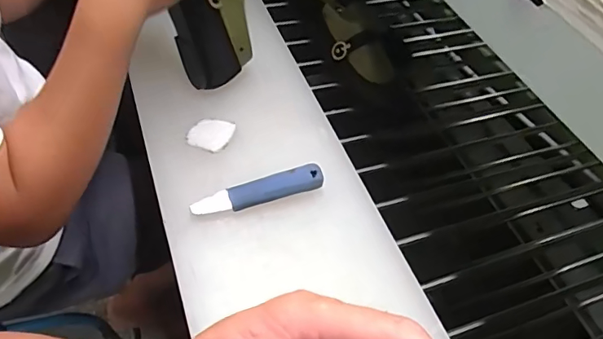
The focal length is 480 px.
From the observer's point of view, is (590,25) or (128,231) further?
(128,231)

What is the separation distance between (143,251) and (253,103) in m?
0.304

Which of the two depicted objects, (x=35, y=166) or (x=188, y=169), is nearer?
(x=35, y=166)

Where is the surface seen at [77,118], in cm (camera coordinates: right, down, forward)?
(-22.1, -5.0, 47.8)

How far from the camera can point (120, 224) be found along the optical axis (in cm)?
76.2

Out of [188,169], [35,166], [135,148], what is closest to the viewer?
[35,166]

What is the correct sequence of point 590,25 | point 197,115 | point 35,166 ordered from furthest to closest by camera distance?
point 197,115, point 35,166, point 590,25

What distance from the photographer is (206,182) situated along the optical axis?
1.828ft

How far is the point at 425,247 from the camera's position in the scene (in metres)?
0.611

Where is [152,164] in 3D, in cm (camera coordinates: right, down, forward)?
(-17.3, -0.6, 56.1)

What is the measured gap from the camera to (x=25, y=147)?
1.523ft

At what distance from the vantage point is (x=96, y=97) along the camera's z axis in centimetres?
48.0

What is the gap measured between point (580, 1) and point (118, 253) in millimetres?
685

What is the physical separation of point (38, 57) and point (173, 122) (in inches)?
13.35

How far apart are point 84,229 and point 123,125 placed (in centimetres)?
18.1

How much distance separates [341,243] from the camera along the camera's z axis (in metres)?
0.573

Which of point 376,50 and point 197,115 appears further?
point 376,50

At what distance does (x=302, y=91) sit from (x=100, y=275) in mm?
414

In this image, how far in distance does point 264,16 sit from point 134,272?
0.434 m

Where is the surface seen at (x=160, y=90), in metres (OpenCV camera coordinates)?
(-0.177, -0.099, 0.604)

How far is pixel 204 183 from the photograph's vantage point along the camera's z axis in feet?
1.823

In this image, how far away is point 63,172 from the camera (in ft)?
1.511

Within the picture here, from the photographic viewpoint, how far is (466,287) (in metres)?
0.583
